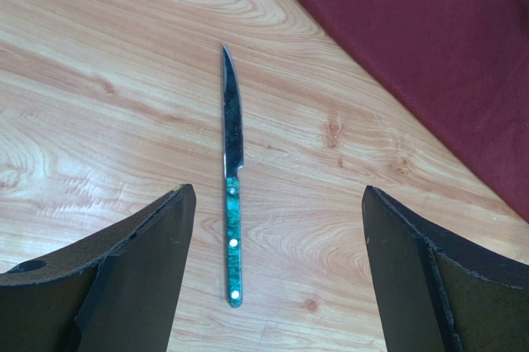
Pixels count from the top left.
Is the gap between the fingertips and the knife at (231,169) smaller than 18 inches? yes
